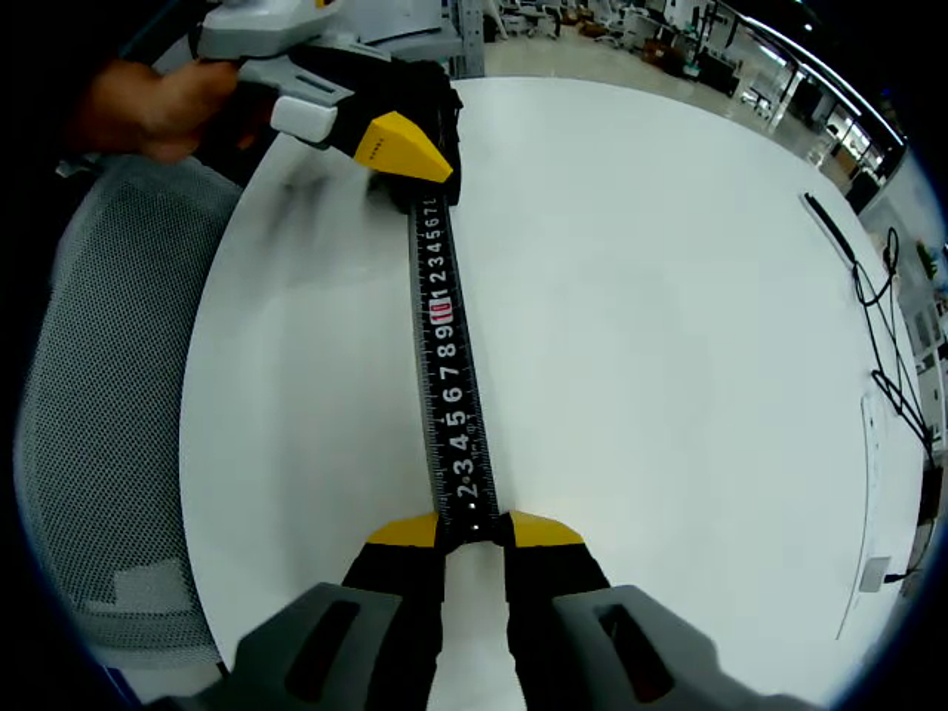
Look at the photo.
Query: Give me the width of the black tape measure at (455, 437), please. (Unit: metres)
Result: 0.022
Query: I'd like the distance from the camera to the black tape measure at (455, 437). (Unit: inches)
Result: 4.5
